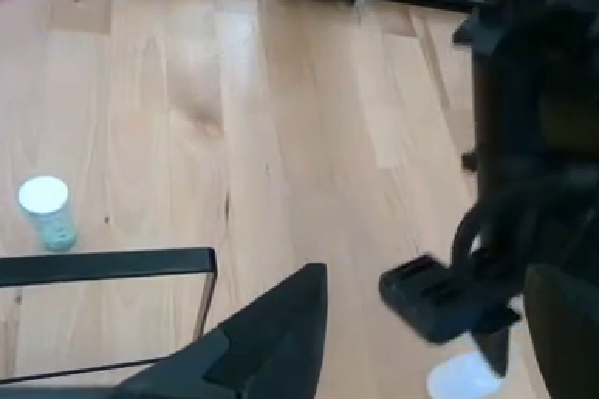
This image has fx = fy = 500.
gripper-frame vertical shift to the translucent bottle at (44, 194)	42 millimeters down
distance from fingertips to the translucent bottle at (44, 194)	291 millimeters
